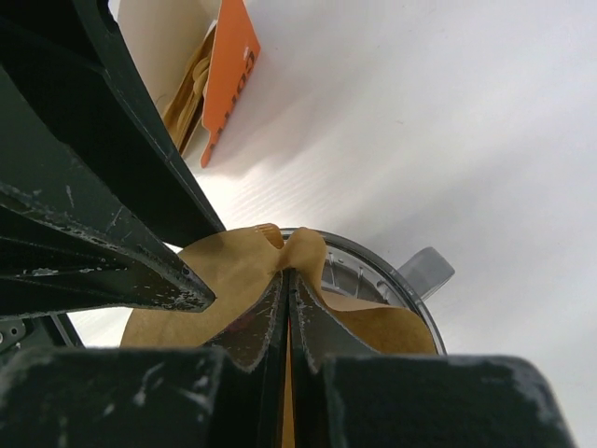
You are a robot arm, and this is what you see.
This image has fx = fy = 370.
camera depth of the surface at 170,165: 10.3 centimeters
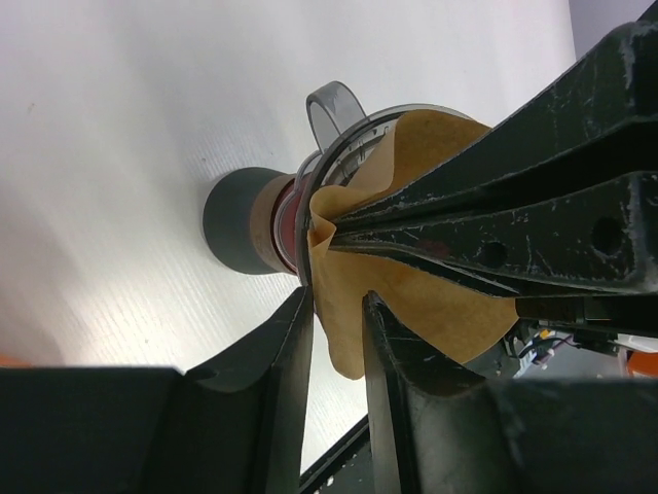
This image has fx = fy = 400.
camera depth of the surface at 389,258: 16.2 centimeters
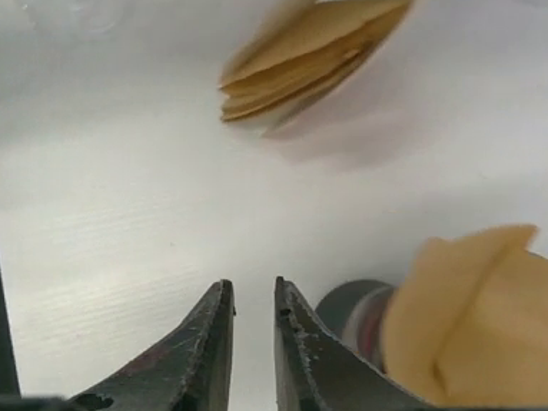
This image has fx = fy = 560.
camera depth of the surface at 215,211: 43.0 centimeters
